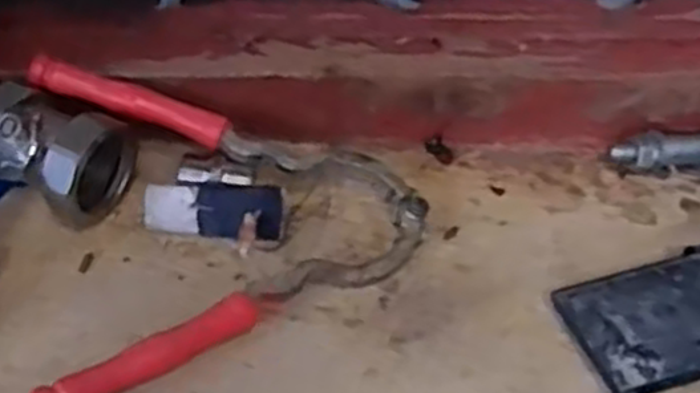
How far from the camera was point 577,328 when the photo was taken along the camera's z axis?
1.211 ft

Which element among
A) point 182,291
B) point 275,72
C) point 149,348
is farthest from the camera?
point 275,72

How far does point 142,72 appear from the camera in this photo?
1.370ft

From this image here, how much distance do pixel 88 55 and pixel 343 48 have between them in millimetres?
115

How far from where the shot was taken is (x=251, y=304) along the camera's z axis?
0.362 m

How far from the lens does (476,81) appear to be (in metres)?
0.431

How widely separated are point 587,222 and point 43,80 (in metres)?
0.242

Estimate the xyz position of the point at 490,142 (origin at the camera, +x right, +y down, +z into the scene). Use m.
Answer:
(0.064, -0.025, 0.453)

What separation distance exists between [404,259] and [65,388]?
0.146 metres

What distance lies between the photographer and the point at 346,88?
1.387 ft

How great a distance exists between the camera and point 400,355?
364 mm

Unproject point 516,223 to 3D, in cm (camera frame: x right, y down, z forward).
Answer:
(7.0, 1.2, 42.0)

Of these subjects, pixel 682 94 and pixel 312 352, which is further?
pixel 682 94

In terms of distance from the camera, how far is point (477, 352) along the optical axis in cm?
36.9

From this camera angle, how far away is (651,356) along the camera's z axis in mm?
360

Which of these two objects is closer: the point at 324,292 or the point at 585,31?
the point at 324,292

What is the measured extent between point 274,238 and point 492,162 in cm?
11.2

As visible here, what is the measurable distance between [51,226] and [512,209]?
0.653 feet

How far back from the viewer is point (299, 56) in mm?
428

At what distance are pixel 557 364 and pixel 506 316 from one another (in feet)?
0.087

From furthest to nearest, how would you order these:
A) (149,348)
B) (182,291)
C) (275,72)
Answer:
(275,72) → (182,291) → (149,348)

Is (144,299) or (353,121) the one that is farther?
(353,121)

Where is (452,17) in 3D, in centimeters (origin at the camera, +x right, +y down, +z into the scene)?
(4.6, -8.2, 44.7)
